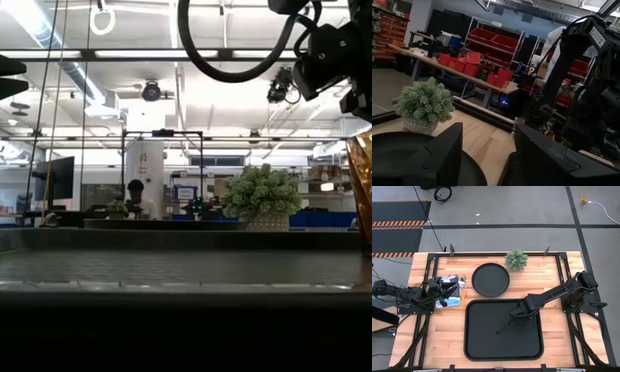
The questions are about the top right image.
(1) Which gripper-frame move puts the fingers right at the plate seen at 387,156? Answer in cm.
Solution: left 18.3 cm / down 18.4 cm / forward 23.2 cm
